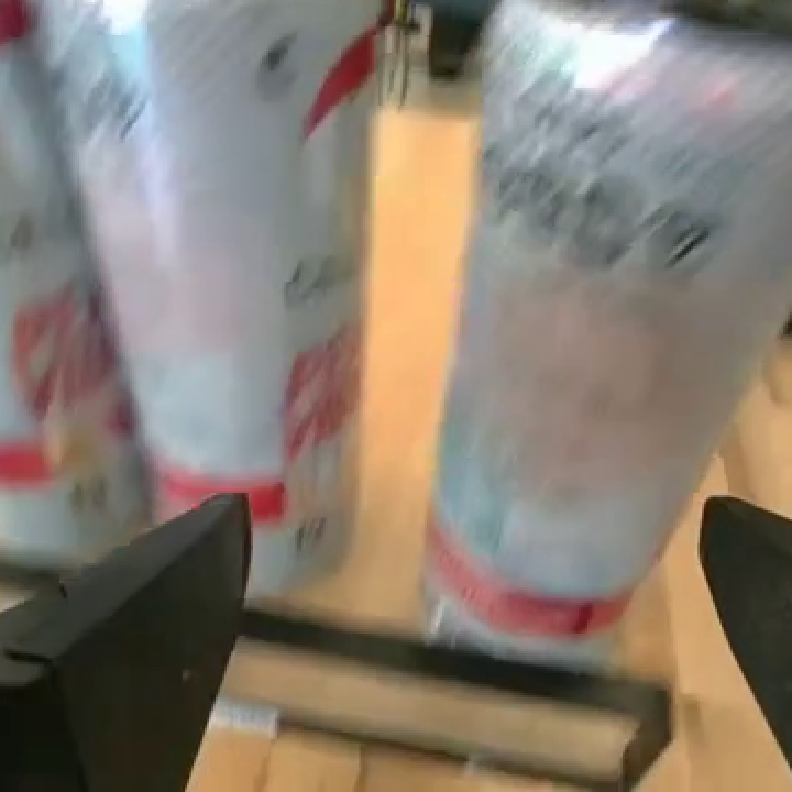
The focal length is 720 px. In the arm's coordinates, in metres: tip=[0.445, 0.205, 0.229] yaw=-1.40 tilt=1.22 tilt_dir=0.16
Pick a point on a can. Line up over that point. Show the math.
Can: at (654, 331)
Spot straight below the gripper: below the image
Error right in the image ≈ 0.026 m
Error up in the image ≈ 0.023 m
Image right, in the arm's axes = (cos(yaw), sin(yaw)) = (cos(-1.40), sin(-1.40)) = (0.170, -0.985)
Image up, in the arm's axes = (-sin(yaw), cos(yaw)) = (0.985, 0.170)
Move = error right * image right + error up * image up = 0.026 * (0.170, -0.985) + 0.023 * (0.985, 0.170) = (0.027, -0.022) m
Goal = tip + move = (0.445, 0.205) + (0.027, -0.022) = (0.472, 0.183) m
Length of the move = sqrt(0.027^2 + (-0.022)^2) = 0.035 m
Lined up to begin with (within 0.02 m)? 0.035 >= 0.02, so no
